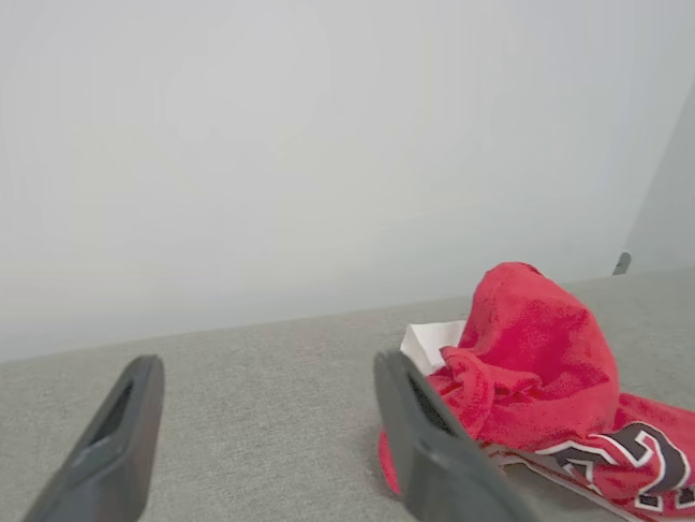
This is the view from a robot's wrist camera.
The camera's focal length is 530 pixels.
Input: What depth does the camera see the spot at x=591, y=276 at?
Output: 86.8 cm
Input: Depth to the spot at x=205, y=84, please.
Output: 51.8 cm
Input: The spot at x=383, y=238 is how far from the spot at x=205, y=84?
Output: 28.5 cm
